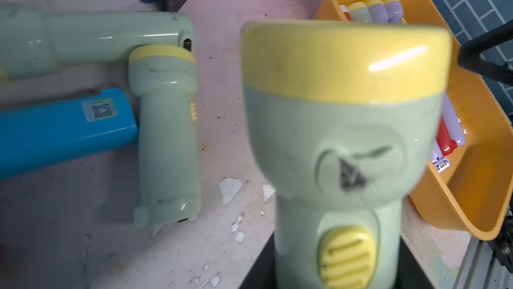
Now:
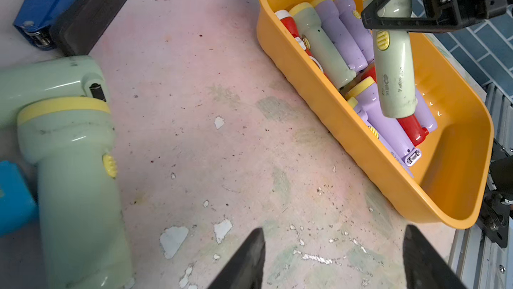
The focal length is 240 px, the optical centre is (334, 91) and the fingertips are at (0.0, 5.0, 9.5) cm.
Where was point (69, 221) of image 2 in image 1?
[163, 149]
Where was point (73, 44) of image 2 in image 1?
[170, 1]
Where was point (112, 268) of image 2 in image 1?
[190, 197]
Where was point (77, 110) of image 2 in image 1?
[178, 58]
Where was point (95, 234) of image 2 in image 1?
[179, 165]
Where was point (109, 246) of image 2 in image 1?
[189, 179]
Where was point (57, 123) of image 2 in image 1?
[163, 65]
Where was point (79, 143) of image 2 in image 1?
[174, 86]
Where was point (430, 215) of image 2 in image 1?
[455, 221]
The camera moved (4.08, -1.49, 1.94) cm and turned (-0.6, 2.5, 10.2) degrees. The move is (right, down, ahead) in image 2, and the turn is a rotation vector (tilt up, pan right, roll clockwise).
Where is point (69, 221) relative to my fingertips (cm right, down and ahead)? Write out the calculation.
Same point in image 1: (163, 149)
Lens distortion: small
Without the rotation = (163, 149) rotated by (0.6, -2.5, -10.2) degrees = (161, 179)
Shift in x = 161 − 69 = 92 px
Pixels from centre = 161 − 334 = -173 px
Depth = (focal length × move right − pixels from centre × move ahead) / shift = (240 × 4.08 − (-173) × 1.94) / 92 = (979.2 − (-335.62)) / 92 = 1314.82 / 92 = 14.3 cm
Right of the camera ≈ -15.9 cm
Down from the camera ≈ 7.2 cm
Offset = (right, down, depth) − fingertips = (-15.9, 7.2, 14.3) − (0.0, 5.0, 9.5) = (-15.9, 2.2, 4.8) cm
Between the fingers? no
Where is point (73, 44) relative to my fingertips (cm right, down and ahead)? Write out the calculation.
Same point in image 1: (170, 1)
Lens distortion: small
Without the rotation = (170, 1) rotated by (0.6, -2.5, -10.2) degrees = (139, 28)
Shift in x = 139 − 73 = 66 px
Pixels from centre = 139 − 334 = -195 px
Depth = (focal length × move right − pixels from centre × move ahead) / shift = (240 × 4.08 − (-195) × 1.94) / 66 = (979.2 − (-378.3)) / 66 = 1357.5 / 66 = 20.6 cm
Right of the camera ≈ -22.5 cm
Down from the camera ≈ -3.9 cm
Offset = (right, down, depth) − fingertips = (-22.5, -3.9, 20.6) − (0.0, 5.0, 9.5) = (-22.5, -8.9, 11.1) cm
Between the fingers? no
